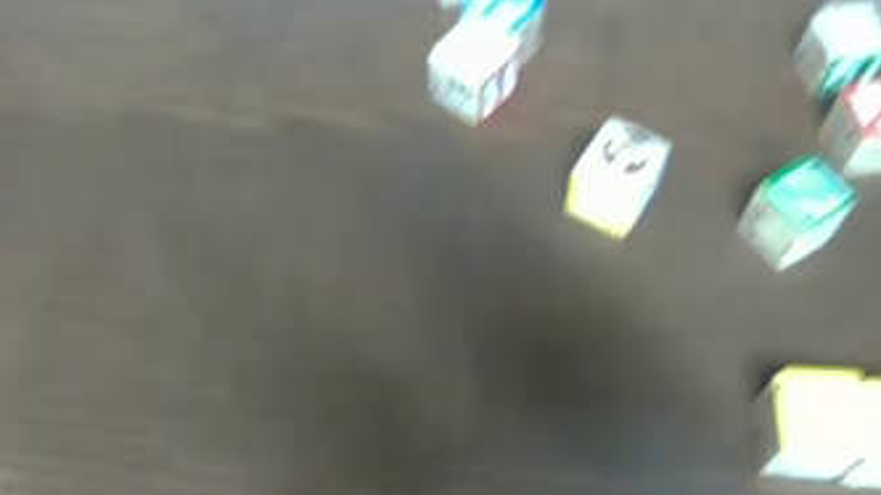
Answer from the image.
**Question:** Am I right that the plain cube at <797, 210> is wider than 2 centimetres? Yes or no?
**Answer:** Yes

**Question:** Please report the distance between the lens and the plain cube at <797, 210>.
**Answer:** Estimated at 34.9 centimetres.

